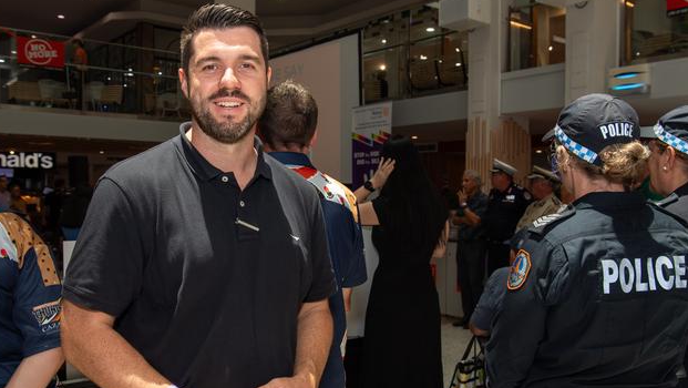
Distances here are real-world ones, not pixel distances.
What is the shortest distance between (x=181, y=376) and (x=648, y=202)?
1190 millimetres

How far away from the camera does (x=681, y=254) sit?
1.37 metres

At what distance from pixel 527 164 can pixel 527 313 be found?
8.35m

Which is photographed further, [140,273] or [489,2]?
[489,2]

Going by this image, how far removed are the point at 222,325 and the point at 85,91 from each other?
11.2 metres

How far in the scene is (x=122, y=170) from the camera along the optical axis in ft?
3.47

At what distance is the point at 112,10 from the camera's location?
14647mm

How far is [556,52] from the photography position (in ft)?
28.9

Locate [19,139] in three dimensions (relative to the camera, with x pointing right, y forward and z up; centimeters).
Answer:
(-625, 1095, 106)

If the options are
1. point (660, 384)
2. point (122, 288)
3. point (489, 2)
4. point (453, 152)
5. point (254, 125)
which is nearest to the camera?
point (122, 288)

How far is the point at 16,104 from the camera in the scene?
1021 centimetres

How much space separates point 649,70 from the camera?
7070 millimetres

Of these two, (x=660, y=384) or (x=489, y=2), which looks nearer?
(x=660, y=384)

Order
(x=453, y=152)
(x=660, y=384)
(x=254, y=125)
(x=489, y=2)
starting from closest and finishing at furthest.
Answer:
(x=254, y=125) → (x=660, y=384) → (x=489, y=2) → (x=453, y=152)

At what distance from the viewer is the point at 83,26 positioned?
1568 centimetres

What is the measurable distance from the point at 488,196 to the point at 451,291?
113cm

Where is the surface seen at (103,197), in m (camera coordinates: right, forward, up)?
(-0.43, 1.02, -0.01)

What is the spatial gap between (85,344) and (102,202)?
9.9 inches

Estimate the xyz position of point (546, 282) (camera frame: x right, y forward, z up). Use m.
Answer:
(0.47, 1.32, -0.20)

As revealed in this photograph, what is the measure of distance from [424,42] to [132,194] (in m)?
10.2

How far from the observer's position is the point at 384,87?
1114cm

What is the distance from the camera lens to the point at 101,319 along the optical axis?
3.28 feet

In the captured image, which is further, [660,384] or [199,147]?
[660,384]
